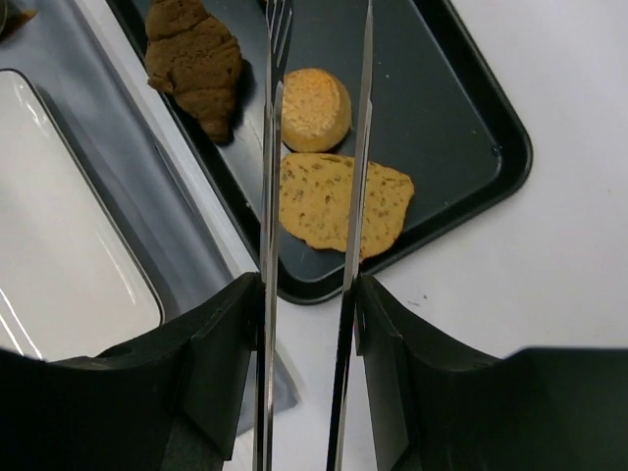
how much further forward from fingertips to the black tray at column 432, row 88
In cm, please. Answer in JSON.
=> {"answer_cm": 22.7}
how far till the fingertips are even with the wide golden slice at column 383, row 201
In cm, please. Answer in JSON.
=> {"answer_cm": 13.5}
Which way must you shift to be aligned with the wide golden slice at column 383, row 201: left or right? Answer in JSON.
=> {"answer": "right"}
